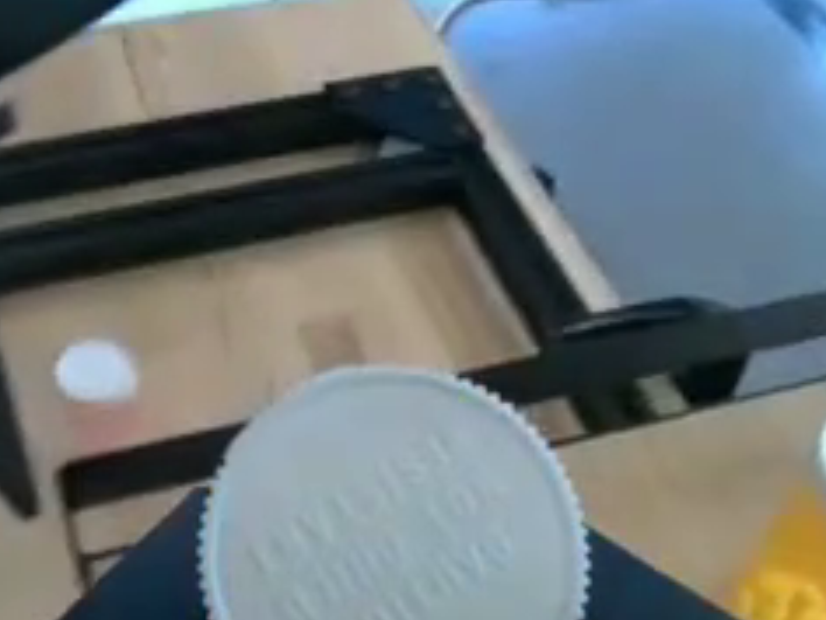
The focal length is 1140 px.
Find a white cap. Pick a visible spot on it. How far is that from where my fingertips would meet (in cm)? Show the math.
Where the fingertips would meet: pixel (367, 527), depth ~ 10.9 cm
White cap: pixel (393, 523), depth ~ 7.8 cm
Ahead = object depth - fingertip depth = 7.8 - 10.9 = -3.1 cm
Right of the fingertips ~ -0.1 cm
Down from the fingertips ~ -0.5 cm
Total distance = sqrt(ahead**2 + right**2 + down**2) = sqrt((-3.1)**2 + (-0.1)**2 + (-0.5)**2) = 3.1 cm
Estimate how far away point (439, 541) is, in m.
0.077
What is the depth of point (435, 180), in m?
0.519
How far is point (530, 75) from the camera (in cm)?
200.2
